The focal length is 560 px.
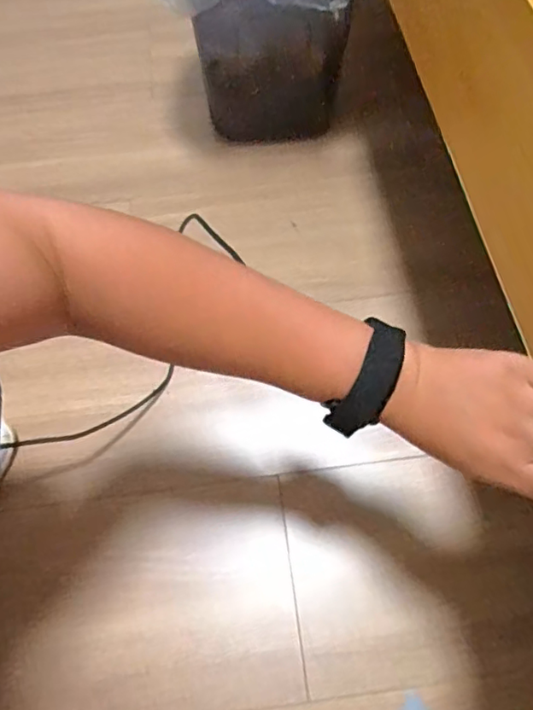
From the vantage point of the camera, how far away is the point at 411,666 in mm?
556

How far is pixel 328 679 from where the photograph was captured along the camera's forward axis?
1.823 ft

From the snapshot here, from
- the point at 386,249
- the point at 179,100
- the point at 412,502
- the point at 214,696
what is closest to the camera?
the point at 214,696

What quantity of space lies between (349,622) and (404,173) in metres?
0.522

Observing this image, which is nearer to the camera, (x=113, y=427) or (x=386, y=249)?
(x=113, y=427)

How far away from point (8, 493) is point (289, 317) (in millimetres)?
443

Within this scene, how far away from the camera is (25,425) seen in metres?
0.647

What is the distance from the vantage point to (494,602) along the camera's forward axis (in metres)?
0.570

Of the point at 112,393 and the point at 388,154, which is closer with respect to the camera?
the point at 112,393

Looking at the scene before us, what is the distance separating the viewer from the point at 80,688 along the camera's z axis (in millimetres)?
555

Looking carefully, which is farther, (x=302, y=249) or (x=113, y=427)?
(x=302, y=249)

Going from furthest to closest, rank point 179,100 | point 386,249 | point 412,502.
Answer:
point 179,100 > point 386,249 > point 412,502

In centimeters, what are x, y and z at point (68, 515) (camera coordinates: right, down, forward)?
(-20.7, 16.3, 61.3)

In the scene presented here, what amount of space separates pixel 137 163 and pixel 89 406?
1.137ft

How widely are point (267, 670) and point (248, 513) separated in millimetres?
134

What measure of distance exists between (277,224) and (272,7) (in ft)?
0.870

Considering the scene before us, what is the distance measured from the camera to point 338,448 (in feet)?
2.022

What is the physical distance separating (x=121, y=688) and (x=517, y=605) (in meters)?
0.372

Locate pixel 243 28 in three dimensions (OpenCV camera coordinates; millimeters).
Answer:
(-25, -354, 562)

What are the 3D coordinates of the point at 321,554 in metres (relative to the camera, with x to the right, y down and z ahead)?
(0.055, 0.194, 0.594)

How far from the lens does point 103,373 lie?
2.167 feet

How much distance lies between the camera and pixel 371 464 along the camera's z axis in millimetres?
616

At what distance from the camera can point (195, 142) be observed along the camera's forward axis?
0.772 metres
